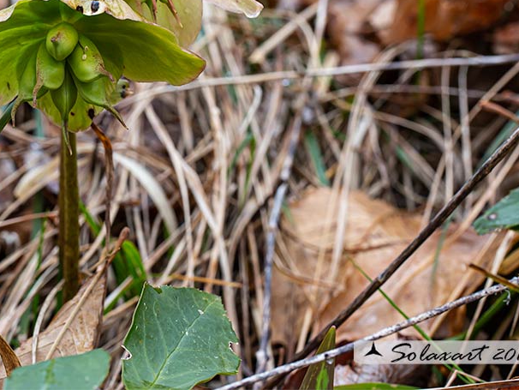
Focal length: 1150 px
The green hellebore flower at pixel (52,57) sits 245 millimeters from the camera.
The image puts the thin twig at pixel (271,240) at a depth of 325 millimeters.
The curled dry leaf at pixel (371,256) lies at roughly 337 millimeters from the camera.
